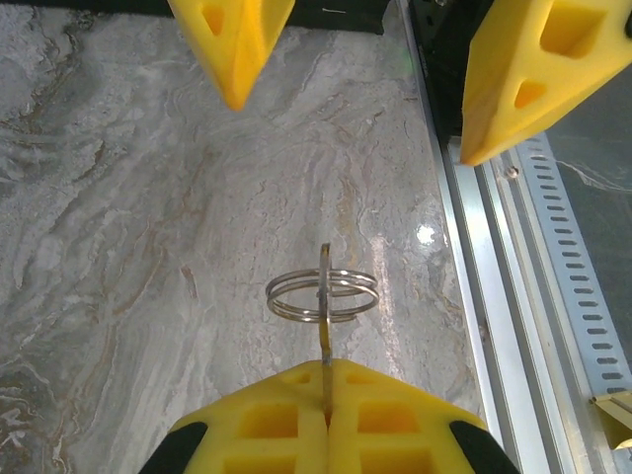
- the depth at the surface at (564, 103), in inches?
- Depth: 3.2 in.
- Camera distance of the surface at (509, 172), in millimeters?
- I'd say 353 mm.
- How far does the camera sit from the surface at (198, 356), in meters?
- Around 0.243 m.
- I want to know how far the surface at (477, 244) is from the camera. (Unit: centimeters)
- The depth is 31.6 cm.
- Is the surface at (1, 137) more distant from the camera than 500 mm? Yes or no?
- no
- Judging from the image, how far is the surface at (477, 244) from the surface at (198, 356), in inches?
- Just about 9.0 in.
